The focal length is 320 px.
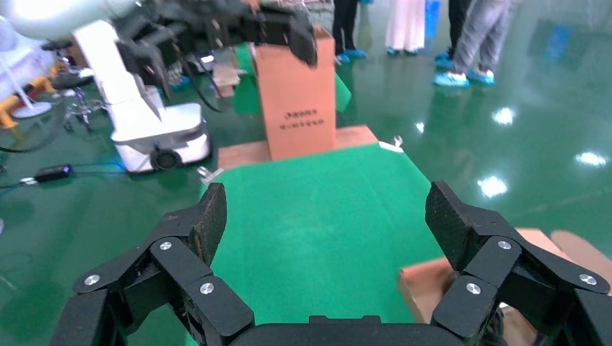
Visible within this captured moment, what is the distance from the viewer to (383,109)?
2560 mm

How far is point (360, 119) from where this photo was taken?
8.059 feet

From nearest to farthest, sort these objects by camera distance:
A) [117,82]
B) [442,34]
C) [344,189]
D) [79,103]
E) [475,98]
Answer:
[344,189]
[117,82]
[475,98]
[79,103]
[442,34]

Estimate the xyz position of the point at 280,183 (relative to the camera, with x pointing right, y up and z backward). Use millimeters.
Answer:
(-75, -19, -851)

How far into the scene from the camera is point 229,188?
0.848 metres

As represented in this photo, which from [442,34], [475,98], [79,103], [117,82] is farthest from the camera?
[442,34]

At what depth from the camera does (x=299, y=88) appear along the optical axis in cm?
160.3

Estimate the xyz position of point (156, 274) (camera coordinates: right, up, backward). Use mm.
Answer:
(-46, -30, -95)

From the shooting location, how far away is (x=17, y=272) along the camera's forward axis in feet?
4.966

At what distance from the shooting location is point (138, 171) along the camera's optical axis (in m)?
2.094

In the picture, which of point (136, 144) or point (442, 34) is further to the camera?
point (442, 34)

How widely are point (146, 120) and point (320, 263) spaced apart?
1753mm

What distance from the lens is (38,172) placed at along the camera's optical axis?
6.939 feet

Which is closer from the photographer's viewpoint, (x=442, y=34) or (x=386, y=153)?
(x=386, y=153)

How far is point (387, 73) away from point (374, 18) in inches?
73.67

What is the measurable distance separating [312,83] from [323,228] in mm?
1066

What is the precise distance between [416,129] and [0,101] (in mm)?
3714

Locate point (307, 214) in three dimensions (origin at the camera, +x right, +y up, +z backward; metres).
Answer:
(-0.001, -0.090, -0.748)

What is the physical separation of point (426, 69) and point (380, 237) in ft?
9.791

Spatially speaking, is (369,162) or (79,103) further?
(79,103)

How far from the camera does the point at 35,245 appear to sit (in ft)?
5.394

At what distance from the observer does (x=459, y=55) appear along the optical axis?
273.8cm

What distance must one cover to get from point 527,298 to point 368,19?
5.105 meters
